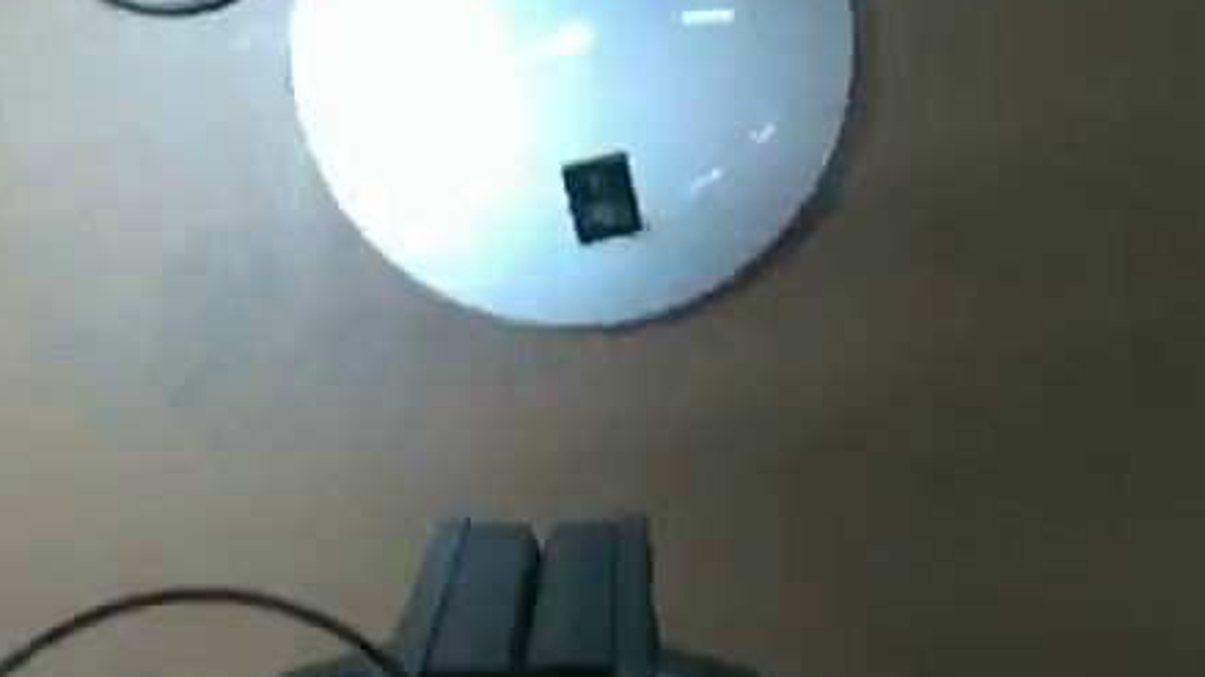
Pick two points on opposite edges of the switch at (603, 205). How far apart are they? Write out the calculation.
Actual size ≈ 2.0 cm
Edges: (593, 157), (611, 237)
Size in pixels = √((611 - 593)² + (237 - 157)²) = 82 px
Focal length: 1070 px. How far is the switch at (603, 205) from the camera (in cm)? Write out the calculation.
Depth = focal length · actual size / size in pixels = 1070 · 2.0 / 82 = 26.1 cm
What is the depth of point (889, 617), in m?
0.286
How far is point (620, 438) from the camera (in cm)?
28.1
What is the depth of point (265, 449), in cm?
28.2
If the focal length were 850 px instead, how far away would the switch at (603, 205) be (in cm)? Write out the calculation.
Depth = focal length · actual size / size in pixels = 850 · 2.0 / 82 = 20.7 cm
